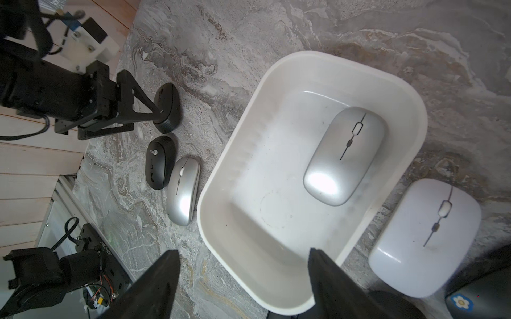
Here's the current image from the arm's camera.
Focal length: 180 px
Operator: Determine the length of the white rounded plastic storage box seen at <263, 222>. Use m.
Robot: Around 0.245m long.
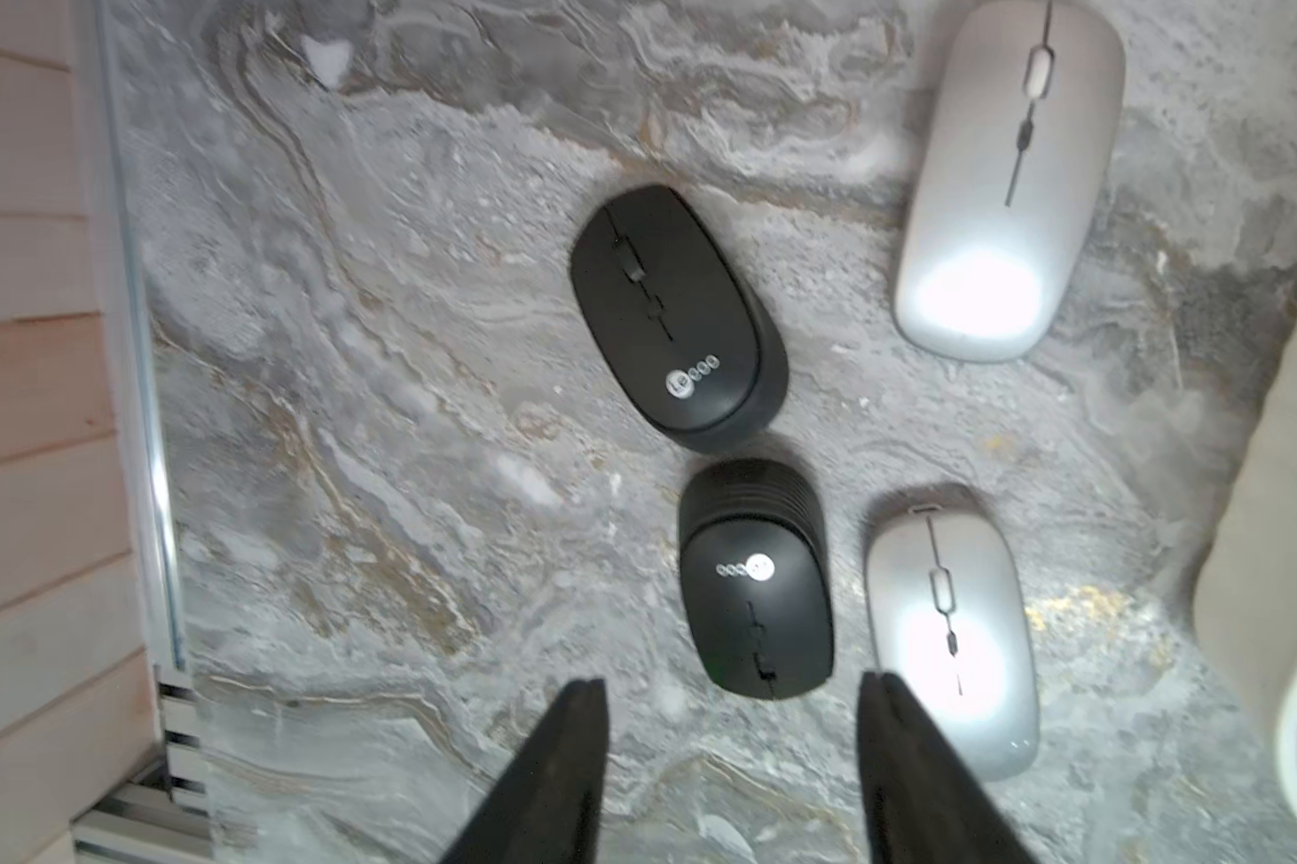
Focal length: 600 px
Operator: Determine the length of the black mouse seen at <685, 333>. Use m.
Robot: Around 0.095m long.
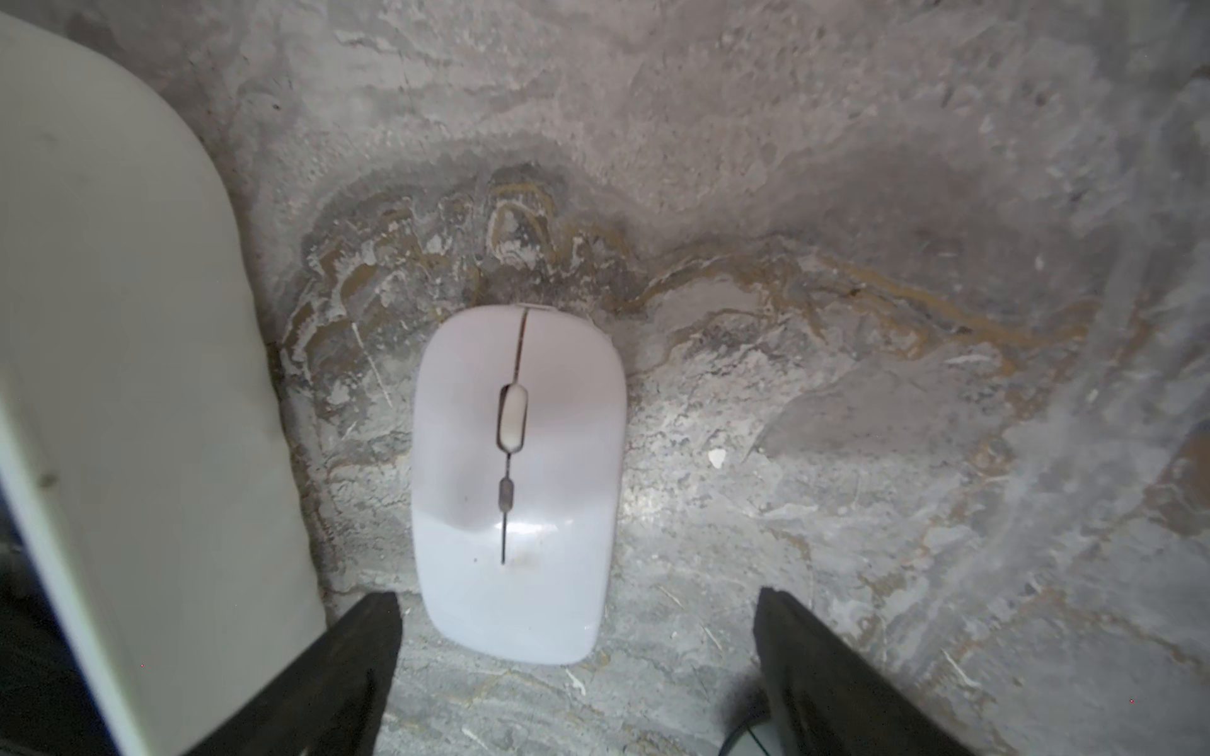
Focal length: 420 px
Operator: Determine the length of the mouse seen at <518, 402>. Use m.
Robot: Around 0.103m long.
